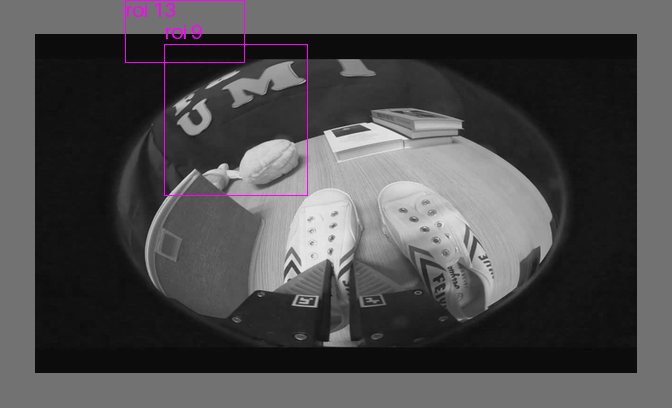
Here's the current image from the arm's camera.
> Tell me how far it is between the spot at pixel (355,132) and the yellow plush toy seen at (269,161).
Around 0.259m.
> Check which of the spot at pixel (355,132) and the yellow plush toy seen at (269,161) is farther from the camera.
The spot at pixel (355,132).
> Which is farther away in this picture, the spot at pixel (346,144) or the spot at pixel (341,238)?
The spot at pixel (346,144).
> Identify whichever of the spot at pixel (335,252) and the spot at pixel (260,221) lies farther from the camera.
The spot at pixel (260,221).
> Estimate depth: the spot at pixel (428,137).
Around 0.286m.
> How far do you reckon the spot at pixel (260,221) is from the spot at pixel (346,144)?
Around 0.271m.
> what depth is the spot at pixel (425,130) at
Around 0.265m.
